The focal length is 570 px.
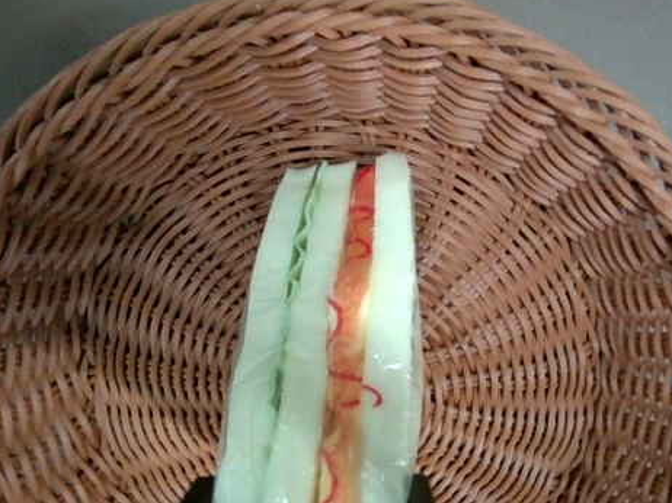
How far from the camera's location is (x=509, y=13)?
218 millimetres

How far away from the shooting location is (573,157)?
0.185 meters

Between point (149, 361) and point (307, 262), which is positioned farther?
point (149, 361)

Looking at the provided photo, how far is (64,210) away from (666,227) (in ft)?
0.673

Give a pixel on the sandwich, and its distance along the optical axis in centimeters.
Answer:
(330, 388), 14.8 centimeters

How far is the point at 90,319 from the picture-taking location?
0.238 metres

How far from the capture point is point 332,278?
0.163 meters

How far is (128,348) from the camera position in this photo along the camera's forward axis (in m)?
0.241

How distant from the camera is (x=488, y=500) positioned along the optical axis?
0.783 ft

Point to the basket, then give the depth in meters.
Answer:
[573, 285], 0.223 meters

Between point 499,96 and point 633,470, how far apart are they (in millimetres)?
157

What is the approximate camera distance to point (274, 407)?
0.148m

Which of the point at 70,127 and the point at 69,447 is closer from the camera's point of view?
the point at 70,127

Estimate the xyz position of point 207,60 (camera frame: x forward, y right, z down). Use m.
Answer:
(0.181, -0.039, -0.059)

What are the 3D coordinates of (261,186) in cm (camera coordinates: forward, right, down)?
(22.5, -2.9, -2.5)

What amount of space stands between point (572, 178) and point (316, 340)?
0.358 feet

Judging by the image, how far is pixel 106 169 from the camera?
8.19 inches

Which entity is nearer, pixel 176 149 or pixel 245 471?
pixel 245 471

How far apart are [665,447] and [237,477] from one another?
0.530 ft
